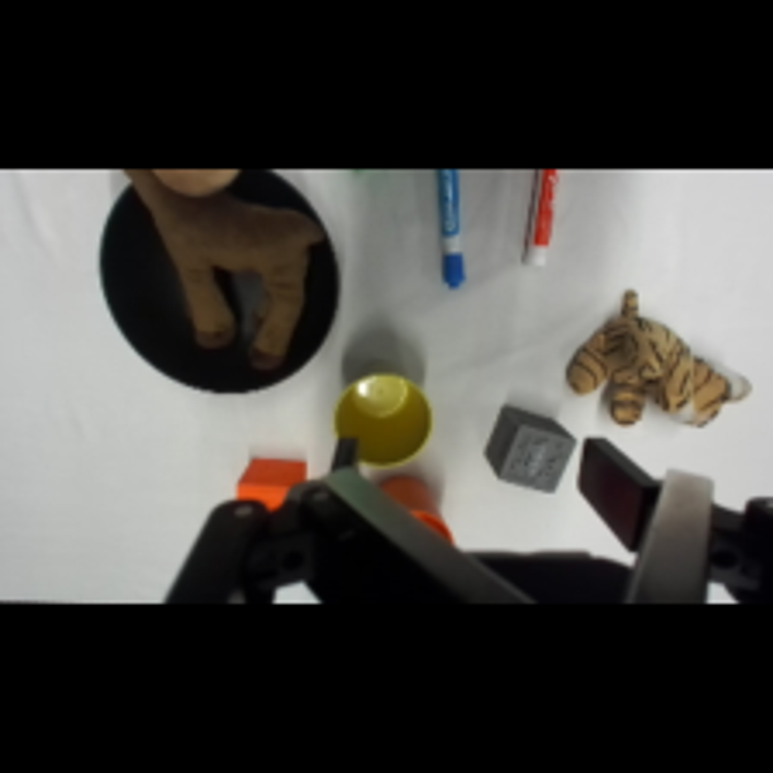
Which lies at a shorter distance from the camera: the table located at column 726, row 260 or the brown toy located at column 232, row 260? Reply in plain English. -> When the table located at column 726, row 260 and the brown toy located at column 232, row 260 are compared by distance to the camera, the closer is the brown toy.
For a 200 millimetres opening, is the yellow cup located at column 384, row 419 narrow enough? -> yep
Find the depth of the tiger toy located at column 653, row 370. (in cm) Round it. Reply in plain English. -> The range from the camera to the tiger toy located at column 653, row 370 is 37 centimetres.
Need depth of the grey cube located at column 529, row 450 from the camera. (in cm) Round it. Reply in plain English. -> Looking through the camera, the grey cube located at column 529, row 450 is about 38 centimetres away.
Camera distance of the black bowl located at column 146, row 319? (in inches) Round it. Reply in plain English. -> The camera is separated from the black bowl located at column 146, row 319 by 14 inches.
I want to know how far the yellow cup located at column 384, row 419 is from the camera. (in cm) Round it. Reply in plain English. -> The yellow cup located at column 384, row 419 lies at roughly 41 centimetres from the camera.
